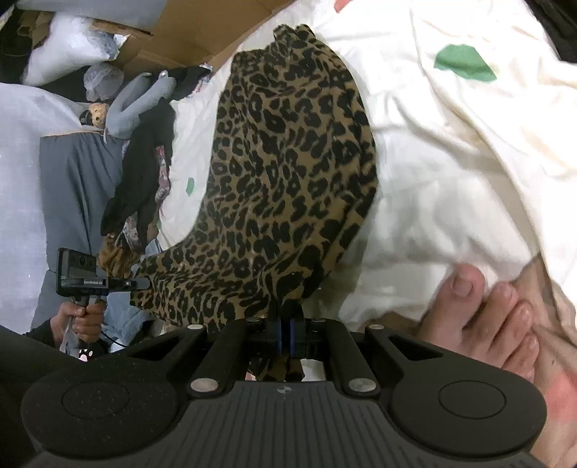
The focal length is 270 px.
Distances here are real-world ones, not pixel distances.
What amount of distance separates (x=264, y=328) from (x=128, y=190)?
758mm

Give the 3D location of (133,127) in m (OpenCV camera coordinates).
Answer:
(-0.452, -0.356, 0.636)

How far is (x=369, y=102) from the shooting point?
6.98 inches

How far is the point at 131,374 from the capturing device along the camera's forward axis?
5.5 centimetres

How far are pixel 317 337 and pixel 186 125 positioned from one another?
0.64 meters

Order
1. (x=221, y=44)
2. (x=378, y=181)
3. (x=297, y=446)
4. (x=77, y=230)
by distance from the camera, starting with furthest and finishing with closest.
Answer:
(x=77, y=230) → (x=221, y=44) → (x=378, y=181) → (x=297, y=446)

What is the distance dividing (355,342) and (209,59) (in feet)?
2.82

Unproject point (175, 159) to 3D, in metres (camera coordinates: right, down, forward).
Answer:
(-0.279, -0.220, 0.598)

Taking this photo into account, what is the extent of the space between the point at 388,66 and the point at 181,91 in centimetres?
67.6

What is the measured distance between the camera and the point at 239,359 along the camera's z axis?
0.08 metres

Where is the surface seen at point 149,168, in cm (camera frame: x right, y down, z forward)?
(-36.9, -21.4, 62.8)

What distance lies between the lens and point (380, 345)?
2.95 inches

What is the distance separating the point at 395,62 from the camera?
0.16m

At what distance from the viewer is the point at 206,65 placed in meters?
0.65

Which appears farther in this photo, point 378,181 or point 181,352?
point 378,181

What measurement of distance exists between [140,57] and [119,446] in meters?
0.93

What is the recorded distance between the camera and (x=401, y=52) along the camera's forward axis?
153mm

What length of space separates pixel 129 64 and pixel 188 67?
0.714 ft

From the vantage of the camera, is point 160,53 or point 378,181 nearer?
point 378,181

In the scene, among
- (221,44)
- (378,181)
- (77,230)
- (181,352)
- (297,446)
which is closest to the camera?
(297,446)

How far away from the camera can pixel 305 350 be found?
0.320 ft

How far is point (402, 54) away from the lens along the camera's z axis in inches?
5.99

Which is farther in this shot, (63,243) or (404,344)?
(63,243)
